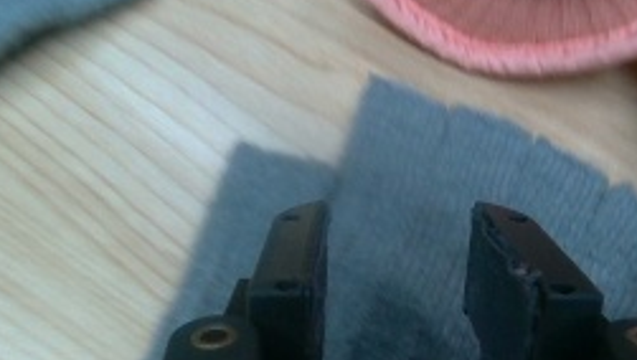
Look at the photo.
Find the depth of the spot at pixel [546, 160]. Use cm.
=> Around 14.0 cm.
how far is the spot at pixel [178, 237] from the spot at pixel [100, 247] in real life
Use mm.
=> About 20 mm apart.
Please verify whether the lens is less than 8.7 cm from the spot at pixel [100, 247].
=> no
